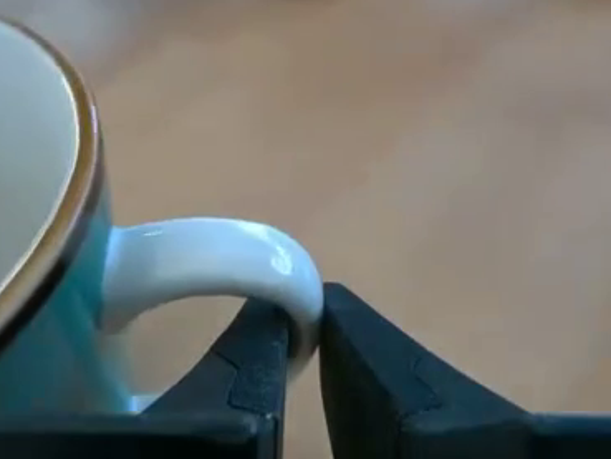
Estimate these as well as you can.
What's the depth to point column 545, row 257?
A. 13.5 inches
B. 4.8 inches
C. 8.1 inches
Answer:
C
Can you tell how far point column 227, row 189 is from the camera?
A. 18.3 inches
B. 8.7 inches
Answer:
B
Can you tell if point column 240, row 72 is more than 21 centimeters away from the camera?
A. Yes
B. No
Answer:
A
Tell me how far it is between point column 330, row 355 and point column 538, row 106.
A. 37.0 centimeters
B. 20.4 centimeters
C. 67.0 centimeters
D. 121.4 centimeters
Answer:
B
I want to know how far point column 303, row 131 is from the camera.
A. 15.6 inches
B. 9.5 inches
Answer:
B
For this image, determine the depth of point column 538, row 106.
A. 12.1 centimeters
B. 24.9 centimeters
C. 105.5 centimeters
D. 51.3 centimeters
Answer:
B
